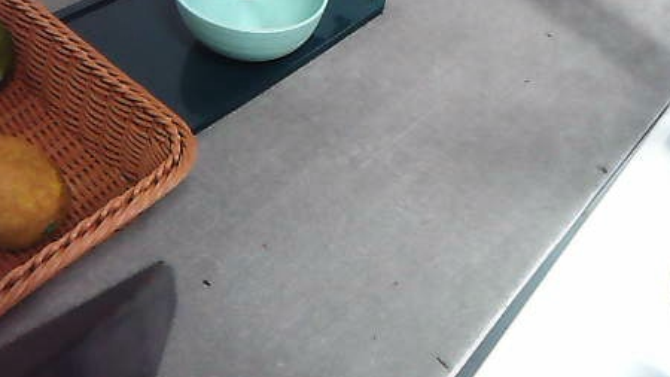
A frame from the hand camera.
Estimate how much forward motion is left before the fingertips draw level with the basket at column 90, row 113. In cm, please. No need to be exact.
33 centimetres.

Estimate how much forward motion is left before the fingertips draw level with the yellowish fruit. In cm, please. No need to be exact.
24 centimetres.

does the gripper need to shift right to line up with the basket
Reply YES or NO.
NO.

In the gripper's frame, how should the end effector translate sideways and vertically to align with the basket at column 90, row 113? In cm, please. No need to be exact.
Left 23 centimetres, then down 9 centimetres.

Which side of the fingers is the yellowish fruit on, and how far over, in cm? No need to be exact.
Left 24 centimetres.

